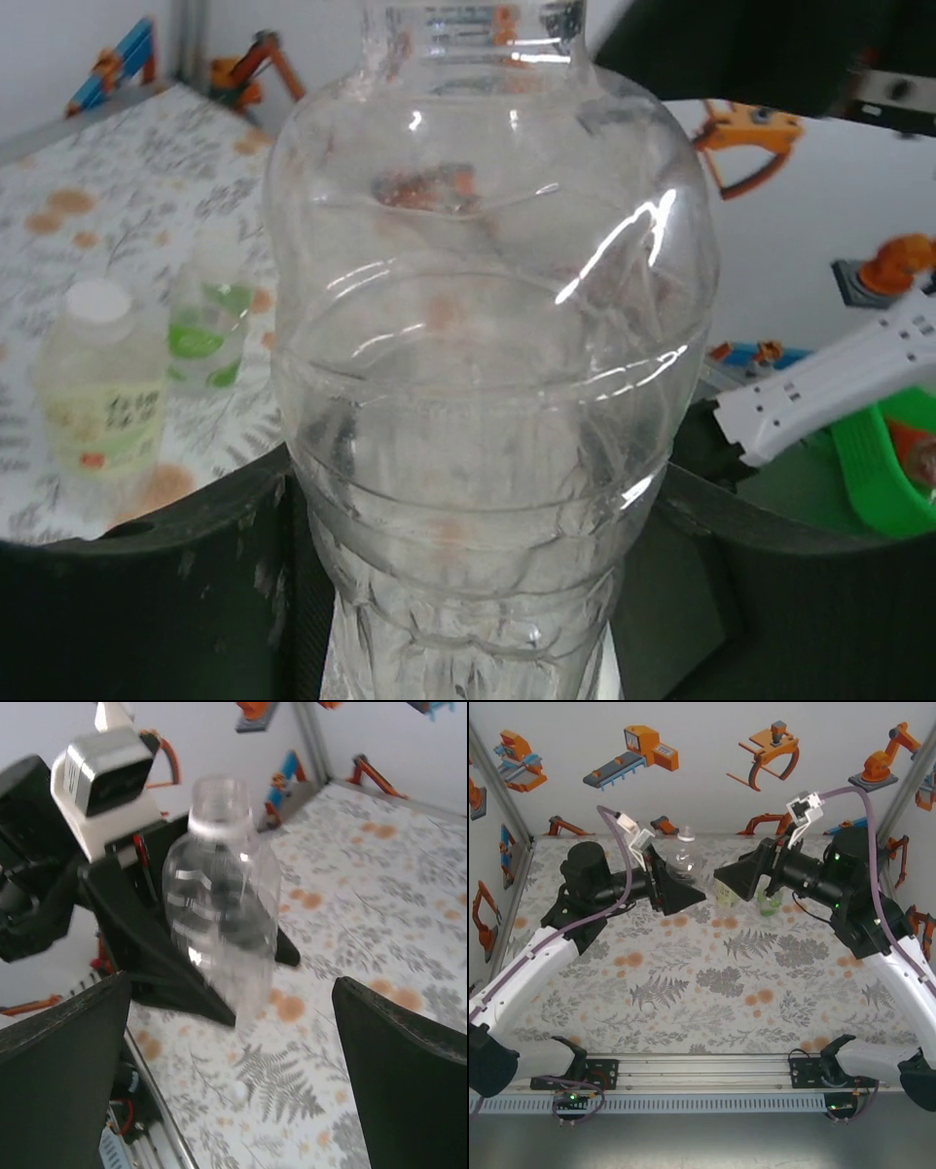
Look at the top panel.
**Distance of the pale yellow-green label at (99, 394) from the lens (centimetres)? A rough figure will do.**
30 centimetres

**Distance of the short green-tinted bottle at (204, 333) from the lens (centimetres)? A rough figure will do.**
43 centimetres

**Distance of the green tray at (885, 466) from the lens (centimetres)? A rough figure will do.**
71 centimetres

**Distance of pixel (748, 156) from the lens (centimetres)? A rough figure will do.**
66 centimetres

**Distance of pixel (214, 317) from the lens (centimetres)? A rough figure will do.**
43 centimetres

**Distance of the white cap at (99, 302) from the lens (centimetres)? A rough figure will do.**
28 centimetres

